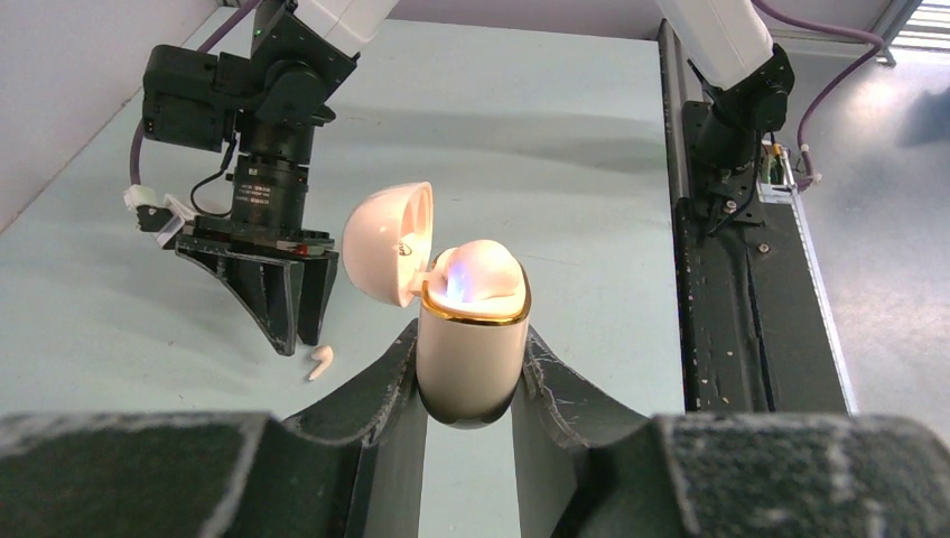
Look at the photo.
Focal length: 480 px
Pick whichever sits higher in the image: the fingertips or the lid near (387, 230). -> the lid near (387, 230)
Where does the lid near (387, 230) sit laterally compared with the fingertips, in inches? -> left 0.6 inches
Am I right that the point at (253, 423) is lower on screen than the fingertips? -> yes
